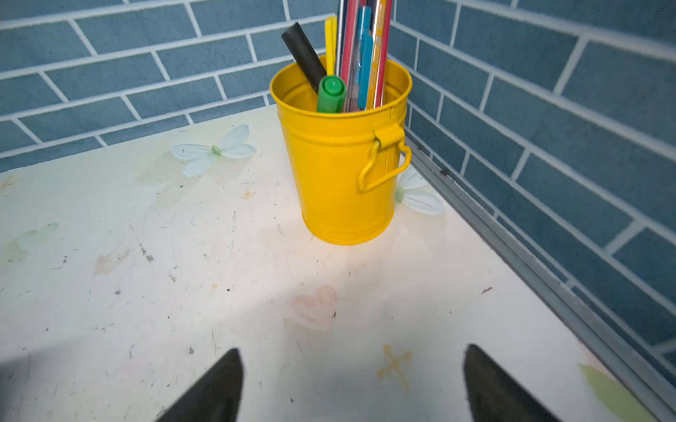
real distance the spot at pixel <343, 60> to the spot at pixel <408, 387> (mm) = 203
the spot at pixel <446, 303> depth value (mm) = 183
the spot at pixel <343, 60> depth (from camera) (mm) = 169
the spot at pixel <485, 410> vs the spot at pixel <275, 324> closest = spot at pixel <485, 410>
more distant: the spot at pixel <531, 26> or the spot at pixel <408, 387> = spot at pixel <531, 26>
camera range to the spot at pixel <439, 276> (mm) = 198
